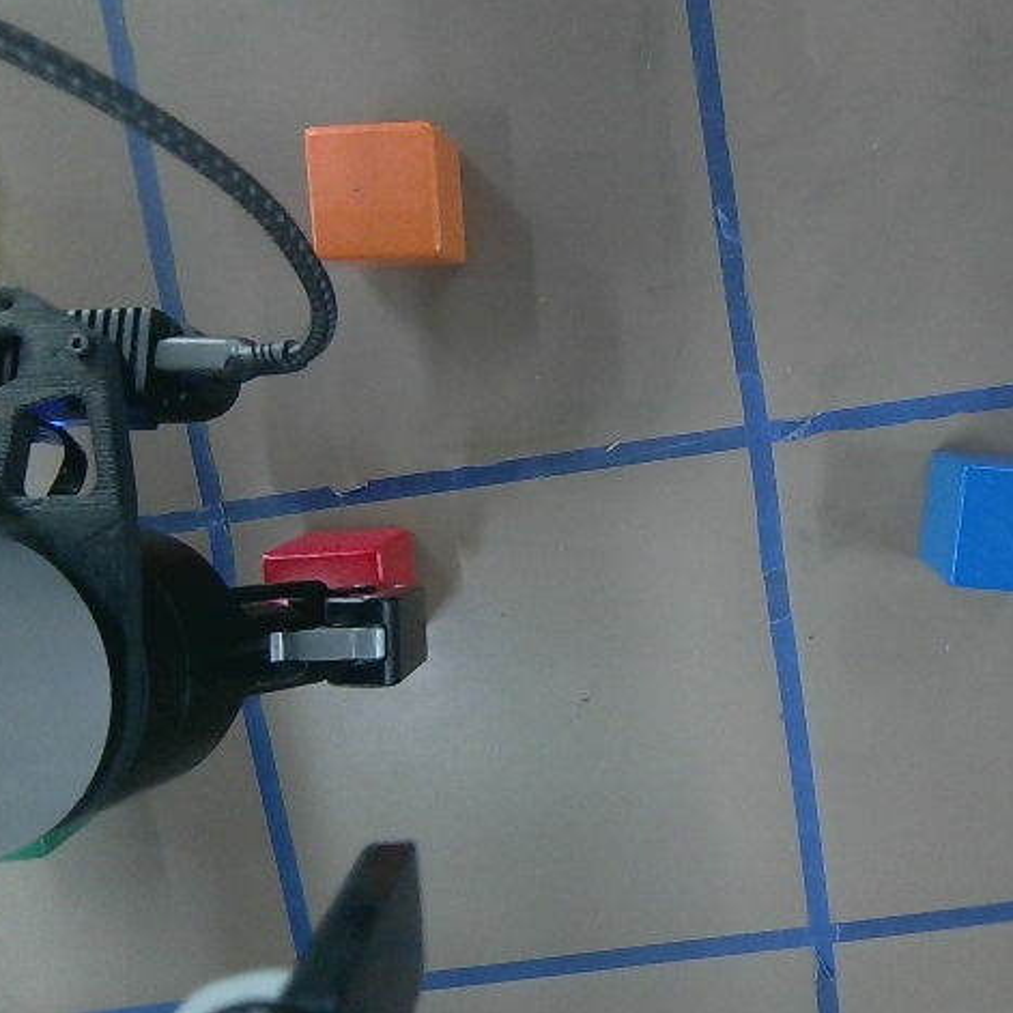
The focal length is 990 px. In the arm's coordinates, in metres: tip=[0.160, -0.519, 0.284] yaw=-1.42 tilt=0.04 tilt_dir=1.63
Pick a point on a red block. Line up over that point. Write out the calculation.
Red block: at (373, 558)
Going straight down, the gripper lands at: (699, 570)
Error right in the image ≈ -0.133 m
Error up in the image ≈ 0.015 m
Image right, in the arm's axes = (cos(yaw), sin(yaw)) = (cos(-1.42), sin(-1.42)) = (0.150, -0.989)
Image up, in the arm's axes = (-sin(yaw), cos(yaw)) = (0.989, 0.150)
Move = error right × image right + error up × image up = -0.133 × (0.150, -0.989) + 0.015 × (0.989, 0.150) = (-0.005, 0.134) m
Goal = tip + move = (0.160, -0.519) + (-0.005, 0.134) = (0.155, -0.385) m
Distance to move = √((-0.005)² + 0.134²) = 0.134 m
Lined up to begin with (within 0.02 m)? 0.134 ≥ 0.02, so no
